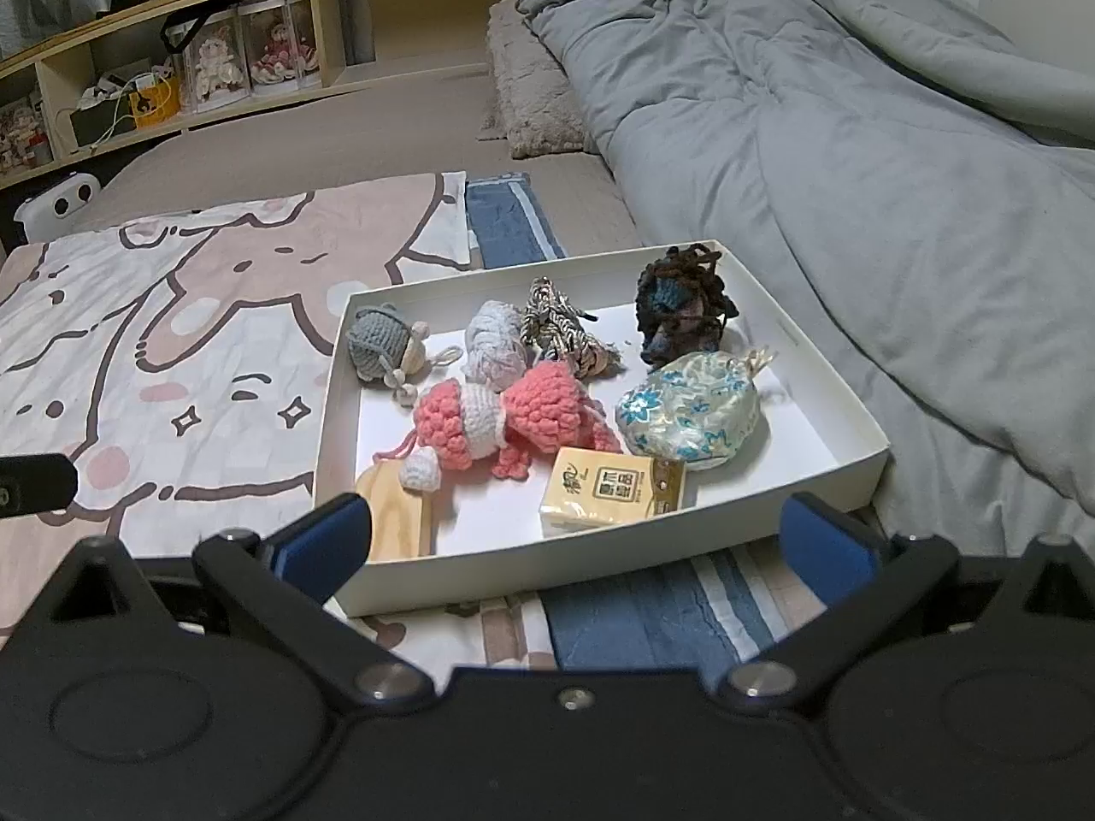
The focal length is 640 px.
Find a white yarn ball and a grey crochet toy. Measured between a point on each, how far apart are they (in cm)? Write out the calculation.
White yarn ball: at (493, 339), depth ≈ 43.9 cm
Grey crochet toy: at (385, 343), depth ≈ 44.2 cm
Difference across the image ≈ 8.0 cm
Depth difference = 44.2 - 43.9 = 0.3 cm
Distance = sqrt(difference across the image^2 + depth difference^2) = sqrt(8.0^2 + 0.3^2) = 8.0 cm
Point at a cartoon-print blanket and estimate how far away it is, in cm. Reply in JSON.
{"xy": [156, 351], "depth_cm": 50.7}
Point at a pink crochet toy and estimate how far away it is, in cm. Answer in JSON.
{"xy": [465, 424], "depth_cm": 36.9}
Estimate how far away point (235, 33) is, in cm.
113.1
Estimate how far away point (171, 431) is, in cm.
42.8
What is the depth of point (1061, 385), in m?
0.25
